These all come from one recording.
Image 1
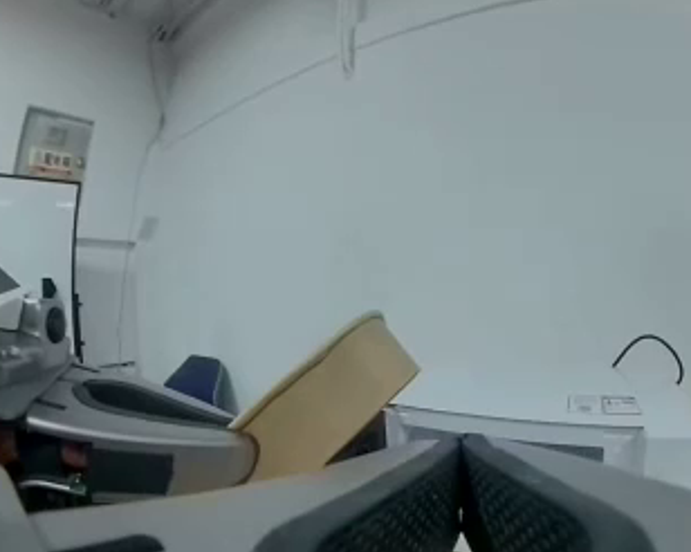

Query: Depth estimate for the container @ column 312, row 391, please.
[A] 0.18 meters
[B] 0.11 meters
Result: A
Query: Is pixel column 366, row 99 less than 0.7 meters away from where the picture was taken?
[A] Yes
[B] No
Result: B
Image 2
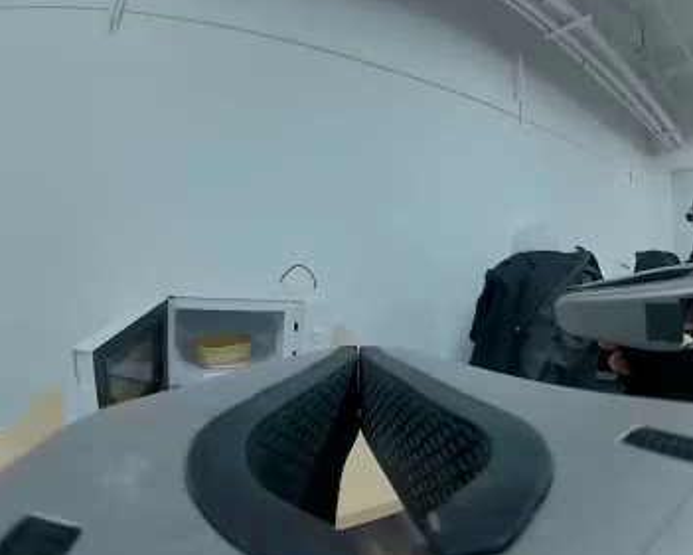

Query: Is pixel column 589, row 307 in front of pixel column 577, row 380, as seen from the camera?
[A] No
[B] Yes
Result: B
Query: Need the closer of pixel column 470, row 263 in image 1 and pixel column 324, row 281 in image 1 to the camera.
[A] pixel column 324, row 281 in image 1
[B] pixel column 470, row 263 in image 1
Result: B
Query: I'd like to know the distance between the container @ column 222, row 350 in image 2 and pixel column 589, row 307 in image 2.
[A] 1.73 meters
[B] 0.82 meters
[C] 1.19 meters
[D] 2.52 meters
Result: B
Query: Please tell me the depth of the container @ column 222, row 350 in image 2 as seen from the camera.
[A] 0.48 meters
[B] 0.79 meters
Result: B
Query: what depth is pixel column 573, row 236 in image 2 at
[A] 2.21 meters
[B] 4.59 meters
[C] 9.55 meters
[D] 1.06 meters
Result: A
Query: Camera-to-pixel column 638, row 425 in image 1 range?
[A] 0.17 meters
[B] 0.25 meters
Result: B
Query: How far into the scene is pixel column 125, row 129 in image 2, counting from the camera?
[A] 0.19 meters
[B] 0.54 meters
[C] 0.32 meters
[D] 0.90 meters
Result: D
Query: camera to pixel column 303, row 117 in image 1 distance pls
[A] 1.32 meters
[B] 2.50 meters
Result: A
